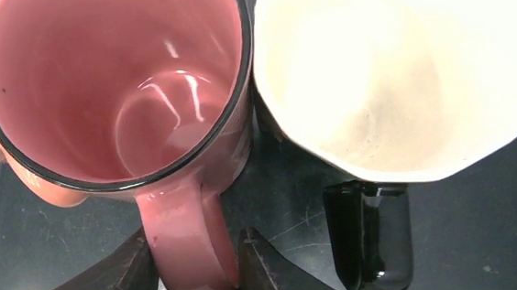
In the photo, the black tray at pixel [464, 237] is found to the right of the gripper.
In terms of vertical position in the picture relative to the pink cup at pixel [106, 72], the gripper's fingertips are further down.
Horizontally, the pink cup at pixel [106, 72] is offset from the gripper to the left.
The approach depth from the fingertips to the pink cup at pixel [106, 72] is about 6 centimetres.
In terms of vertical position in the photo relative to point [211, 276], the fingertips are further up.
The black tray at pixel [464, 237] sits 21 centimetres from the camera.
